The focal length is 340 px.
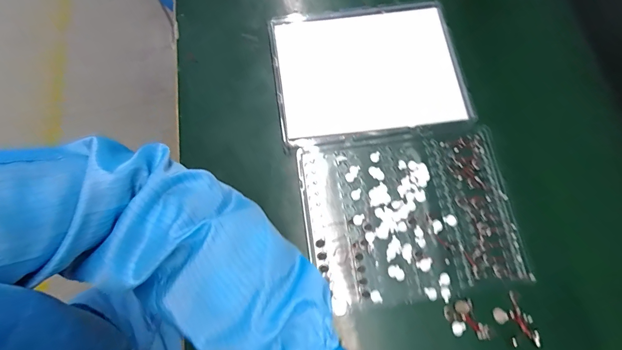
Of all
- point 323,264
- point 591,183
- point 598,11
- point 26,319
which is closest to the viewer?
point 26,319

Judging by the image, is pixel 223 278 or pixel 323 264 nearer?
pixel 223 278

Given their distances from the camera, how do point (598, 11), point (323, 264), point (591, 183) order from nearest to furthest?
1. point (323, 264)
2. point (591, 183)
3. point (598, 11)

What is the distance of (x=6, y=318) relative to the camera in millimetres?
213

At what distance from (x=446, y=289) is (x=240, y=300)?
7.83 inches

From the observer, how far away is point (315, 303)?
0.27 meters

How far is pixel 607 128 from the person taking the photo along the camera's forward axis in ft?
1.46

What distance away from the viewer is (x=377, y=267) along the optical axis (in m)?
0.34

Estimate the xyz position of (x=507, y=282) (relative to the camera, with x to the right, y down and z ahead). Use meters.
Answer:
(0.190, 0.104, 0.333)

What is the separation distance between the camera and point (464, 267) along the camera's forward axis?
1.105 ft

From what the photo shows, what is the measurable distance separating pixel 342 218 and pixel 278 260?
9.1 cm

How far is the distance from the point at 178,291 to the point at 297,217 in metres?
0.13

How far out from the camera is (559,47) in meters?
0.45

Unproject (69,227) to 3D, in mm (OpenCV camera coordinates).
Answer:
(-169, 37, 241)

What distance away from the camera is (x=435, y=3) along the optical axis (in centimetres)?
41.8

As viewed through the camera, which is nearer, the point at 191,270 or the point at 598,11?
the point at 191,270

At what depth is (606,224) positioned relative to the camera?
0.43 metres

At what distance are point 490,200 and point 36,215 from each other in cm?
38.9

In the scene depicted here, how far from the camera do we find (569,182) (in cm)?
45.6

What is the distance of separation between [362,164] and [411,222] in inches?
3.12

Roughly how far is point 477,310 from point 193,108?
35.7 centimetres

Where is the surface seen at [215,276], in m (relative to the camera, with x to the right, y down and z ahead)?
(-0.073, 0.078, 0.265)
